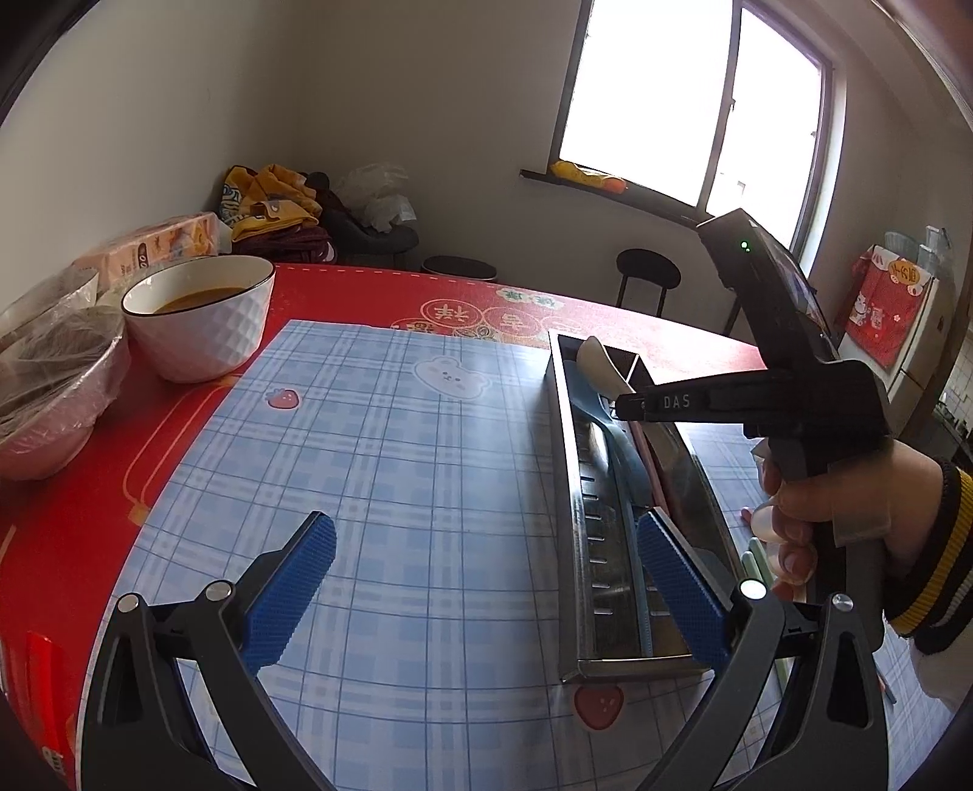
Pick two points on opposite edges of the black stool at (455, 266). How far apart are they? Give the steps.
True size ≈ 22.4 cm
Opposite edges: (423, 262), (497, 272)
Size in the image = √((497 - 423)² + (272 - 262)²) = 75 px
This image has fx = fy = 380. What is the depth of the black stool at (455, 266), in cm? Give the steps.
Distance from the camera = focal length · true size / size in the image = 380 · 22.4 / 75 = 113.5 cm
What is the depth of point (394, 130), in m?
0.918
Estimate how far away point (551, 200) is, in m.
1.088
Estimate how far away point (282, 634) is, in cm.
6.7
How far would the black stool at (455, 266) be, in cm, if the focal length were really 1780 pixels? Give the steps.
Distance from the camera = focal length · true size / size in the image = 1780 · 22.4 / 75 = 531.6 cm
